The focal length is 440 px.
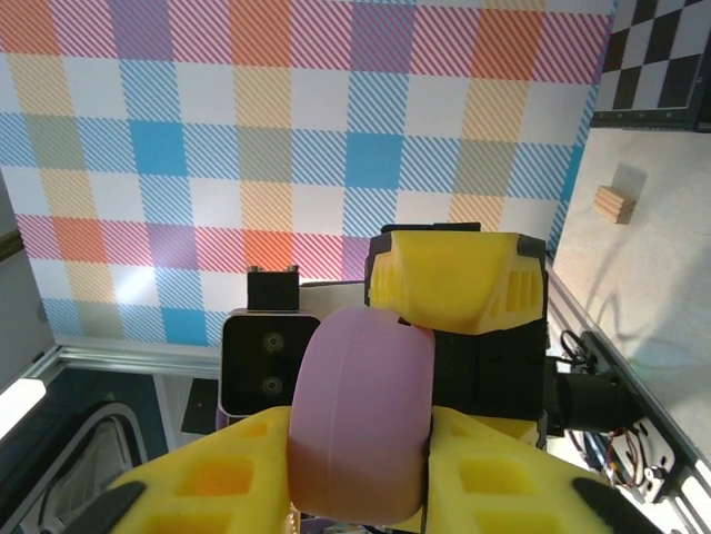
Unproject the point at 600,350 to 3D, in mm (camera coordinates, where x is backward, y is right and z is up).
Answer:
(-513, 296, -97)

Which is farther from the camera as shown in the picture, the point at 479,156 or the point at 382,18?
the point at 479,156

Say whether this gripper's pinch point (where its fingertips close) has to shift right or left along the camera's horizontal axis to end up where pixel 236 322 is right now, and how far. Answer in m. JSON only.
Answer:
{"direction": "left", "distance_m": 0.047}

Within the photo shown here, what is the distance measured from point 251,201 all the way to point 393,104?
28.1 cm

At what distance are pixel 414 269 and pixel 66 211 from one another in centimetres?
85.7

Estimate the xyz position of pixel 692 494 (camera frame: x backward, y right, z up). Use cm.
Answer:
(-37.2, 29.4, -19.4)

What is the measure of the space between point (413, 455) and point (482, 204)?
68.4 cm

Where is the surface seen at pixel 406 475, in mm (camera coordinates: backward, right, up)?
(-75, 10, -36)

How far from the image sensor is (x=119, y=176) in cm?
73.6

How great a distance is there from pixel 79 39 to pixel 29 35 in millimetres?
77

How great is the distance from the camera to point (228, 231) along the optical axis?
0.765 m

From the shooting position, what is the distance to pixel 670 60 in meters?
0.377

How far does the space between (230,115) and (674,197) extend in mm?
588

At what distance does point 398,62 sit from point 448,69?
0.073 metres

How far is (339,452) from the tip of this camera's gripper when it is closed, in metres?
0.018

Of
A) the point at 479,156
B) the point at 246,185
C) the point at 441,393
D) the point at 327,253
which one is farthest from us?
the point at 327,253

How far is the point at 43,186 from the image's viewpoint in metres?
0.756

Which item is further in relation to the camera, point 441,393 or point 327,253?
point 327,253

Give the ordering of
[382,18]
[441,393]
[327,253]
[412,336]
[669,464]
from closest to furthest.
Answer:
[412,336], [441,393], [669,464], [382,18], [327,253]

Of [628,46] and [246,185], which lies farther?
[246,185]

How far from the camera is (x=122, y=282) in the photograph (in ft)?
2.725

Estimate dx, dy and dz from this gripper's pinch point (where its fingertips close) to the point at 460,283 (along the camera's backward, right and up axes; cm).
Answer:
(-0.8, 2.4, 3.2)

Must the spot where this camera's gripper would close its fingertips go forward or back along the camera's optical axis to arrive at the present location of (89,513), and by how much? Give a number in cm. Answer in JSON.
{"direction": "back", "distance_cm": 3.6}

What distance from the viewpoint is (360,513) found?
0.258 ft

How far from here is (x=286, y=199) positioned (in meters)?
0.732

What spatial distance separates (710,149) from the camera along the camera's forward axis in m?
0.378

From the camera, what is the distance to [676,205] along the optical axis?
0.414m
